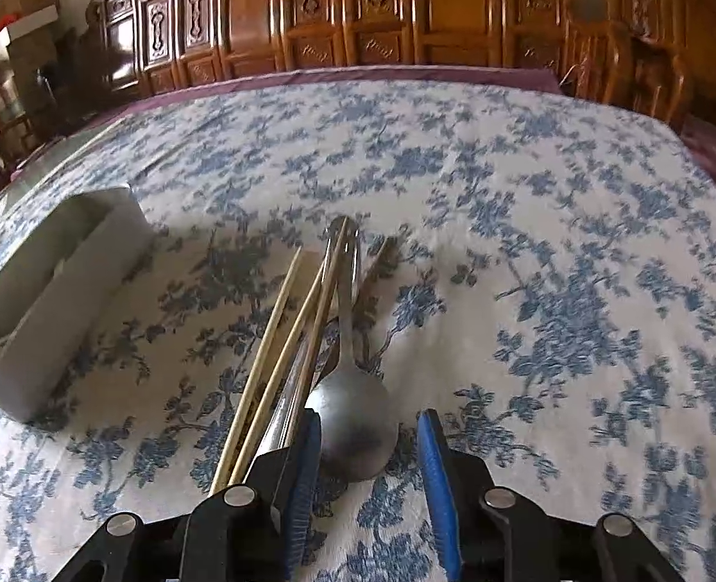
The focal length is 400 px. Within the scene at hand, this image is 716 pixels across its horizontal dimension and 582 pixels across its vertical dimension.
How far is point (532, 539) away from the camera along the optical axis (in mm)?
58

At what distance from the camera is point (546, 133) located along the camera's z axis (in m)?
0.389

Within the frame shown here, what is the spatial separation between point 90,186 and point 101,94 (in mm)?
1532

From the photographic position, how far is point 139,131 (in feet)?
1.971

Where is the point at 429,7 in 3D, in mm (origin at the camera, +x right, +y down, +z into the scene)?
(203, -855, 946)

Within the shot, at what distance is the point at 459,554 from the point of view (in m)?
0.061

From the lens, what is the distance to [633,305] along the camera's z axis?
20.8 centimetres

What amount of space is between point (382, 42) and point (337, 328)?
1.153 metres

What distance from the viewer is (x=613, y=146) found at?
1.203 ft

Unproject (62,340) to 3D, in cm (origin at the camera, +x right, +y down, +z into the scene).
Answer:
(-21.0, 3.0, 22.1)

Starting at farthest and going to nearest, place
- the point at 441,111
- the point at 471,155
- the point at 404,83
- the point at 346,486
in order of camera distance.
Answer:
the point at 404,83
the point at 441,111
the point at 471,155
the point at 346,486

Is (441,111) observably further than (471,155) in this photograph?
Yes

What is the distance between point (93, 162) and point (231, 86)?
28.41 inches

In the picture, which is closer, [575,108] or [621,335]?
[621,335]

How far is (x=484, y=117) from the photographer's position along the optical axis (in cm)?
42.7

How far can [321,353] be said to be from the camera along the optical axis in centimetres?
21.2

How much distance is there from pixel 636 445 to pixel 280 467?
170 mm

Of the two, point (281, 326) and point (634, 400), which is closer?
point (634, 400)

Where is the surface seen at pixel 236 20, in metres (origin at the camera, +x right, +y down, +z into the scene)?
(-0.437, -0.981, 1.127)

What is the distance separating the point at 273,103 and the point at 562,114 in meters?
0.413

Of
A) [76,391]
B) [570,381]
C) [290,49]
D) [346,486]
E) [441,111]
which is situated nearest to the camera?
[346,486]

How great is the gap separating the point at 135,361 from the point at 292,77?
43.19 inches

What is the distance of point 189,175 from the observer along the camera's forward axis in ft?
1.320
